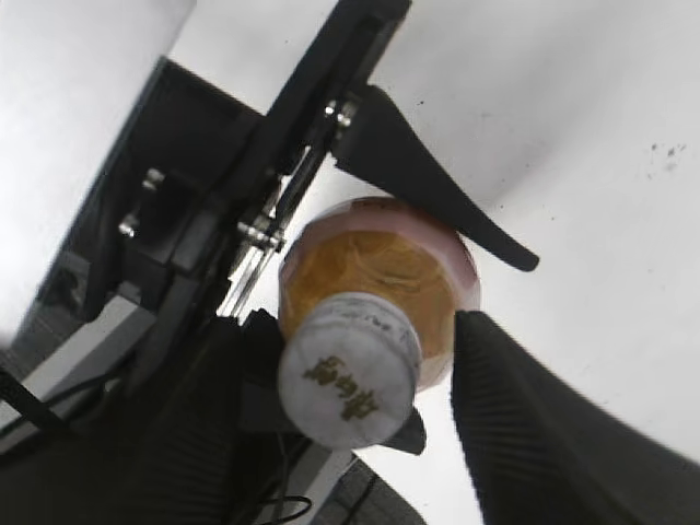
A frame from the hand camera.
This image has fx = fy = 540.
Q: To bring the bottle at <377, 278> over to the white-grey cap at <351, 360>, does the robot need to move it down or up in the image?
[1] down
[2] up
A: 1
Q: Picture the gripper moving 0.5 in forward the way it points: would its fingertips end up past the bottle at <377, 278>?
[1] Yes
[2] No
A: 2
